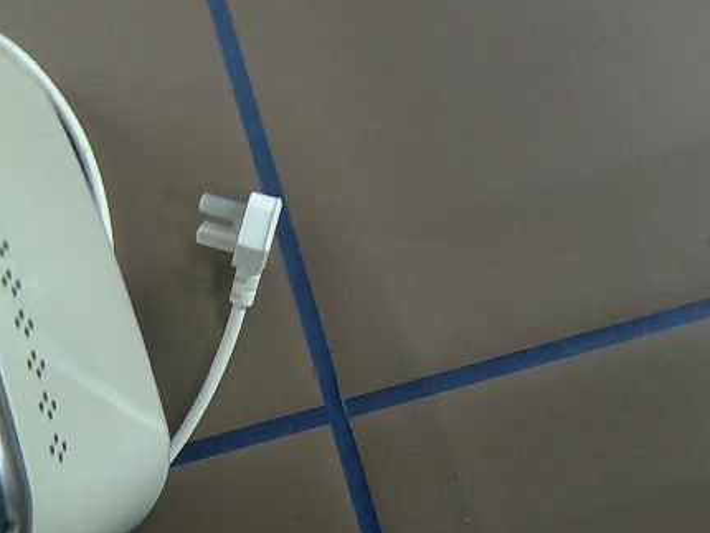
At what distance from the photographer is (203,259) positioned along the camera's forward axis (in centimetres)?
35.7

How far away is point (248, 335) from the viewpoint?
35.7 cm

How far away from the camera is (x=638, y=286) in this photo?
365 millimetres

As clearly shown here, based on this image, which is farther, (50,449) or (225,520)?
(225,520)

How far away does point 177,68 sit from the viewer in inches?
14.36

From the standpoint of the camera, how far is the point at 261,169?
0.362 m

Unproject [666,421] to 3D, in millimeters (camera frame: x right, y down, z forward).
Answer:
(148, 74, 361)

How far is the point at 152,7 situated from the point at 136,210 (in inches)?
3.78

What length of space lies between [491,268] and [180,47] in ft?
0.586

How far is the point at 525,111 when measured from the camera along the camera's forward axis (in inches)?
14.52

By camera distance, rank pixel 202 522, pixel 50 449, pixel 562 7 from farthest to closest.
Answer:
pixel 562 7, pixel 202 522, pixel 50 449

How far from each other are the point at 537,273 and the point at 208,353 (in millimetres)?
159

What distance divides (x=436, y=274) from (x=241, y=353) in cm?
9.8

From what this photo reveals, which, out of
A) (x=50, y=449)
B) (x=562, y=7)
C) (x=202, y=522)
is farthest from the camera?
(x=562, y=7)

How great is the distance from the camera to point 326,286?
359 millimetres

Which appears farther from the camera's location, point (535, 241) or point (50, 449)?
point (535, 241)

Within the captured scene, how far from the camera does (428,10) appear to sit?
0.372 meters

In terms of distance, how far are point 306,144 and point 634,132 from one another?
15.7cm

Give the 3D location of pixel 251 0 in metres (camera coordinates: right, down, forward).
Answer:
(-0.048, -0.125, 0.369)

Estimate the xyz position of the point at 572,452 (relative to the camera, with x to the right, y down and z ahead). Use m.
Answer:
(0.103, 0.088, 0.358)

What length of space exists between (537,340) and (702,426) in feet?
0.295

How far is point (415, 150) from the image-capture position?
1.199 ft
